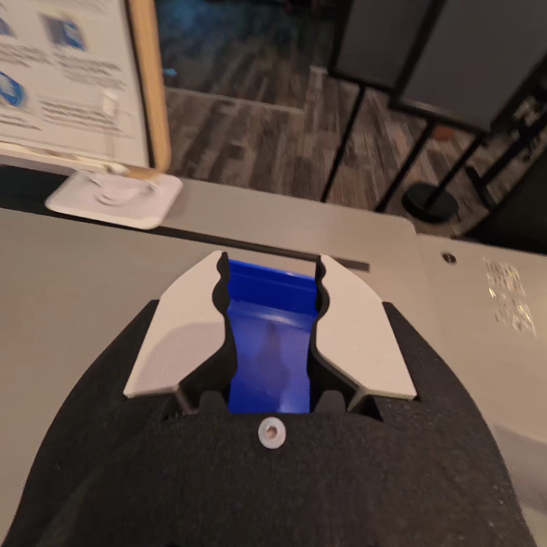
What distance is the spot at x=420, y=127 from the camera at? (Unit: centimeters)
243.5 cm.
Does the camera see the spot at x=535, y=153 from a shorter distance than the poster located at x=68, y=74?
No.
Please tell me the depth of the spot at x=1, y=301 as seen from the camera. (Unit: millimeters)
353 mm.
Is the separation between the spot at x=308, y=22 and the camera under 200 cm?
No.
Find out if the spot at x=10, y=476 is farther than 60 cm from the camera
No.
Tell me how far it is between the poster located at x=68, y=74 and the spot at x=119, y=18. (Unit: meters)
0.096 m.
